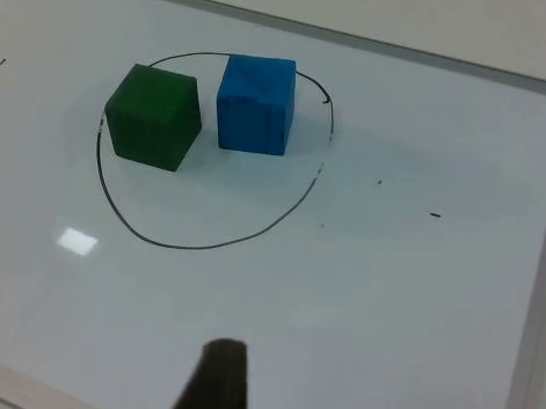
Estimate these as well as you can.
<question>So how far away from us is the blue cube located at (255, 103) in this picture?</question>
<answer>47.2 centimeters.</answer>
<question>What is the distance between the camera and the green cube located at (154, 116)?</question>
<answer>47.0 centimeters.</answer>
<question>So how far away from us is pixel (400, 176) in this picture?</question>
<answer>50.4 centimeters.</answer>
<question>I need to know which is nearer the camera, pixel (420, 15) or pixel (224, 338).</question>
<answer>Pixel (224, 338).</answer>
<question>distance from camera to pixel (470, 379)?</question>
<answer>40.4 centimeters.</answer>
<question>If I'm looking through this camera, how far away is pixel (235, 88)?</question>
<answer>47.7 centimeters.</answer>
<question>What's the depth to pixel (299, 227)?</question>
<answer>47.3 centimeters.</answer>
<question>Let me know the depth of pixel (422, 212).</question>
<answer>48.3 centimeters.</answer>
